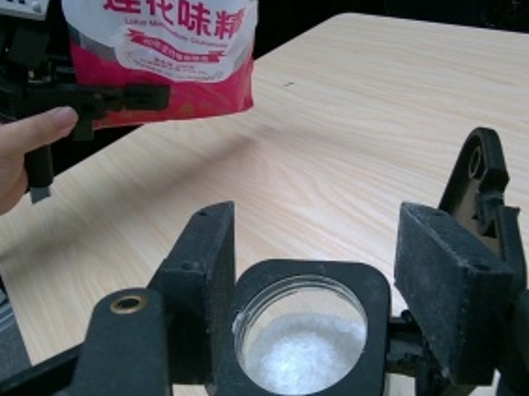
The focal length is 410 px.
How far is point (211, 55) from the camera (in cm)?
33.1
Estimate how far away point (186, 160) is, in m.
0.442
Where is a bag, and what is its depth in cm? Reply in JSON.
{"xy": [158, 32], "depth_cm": 30.5}
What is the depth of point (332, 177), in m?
0.366
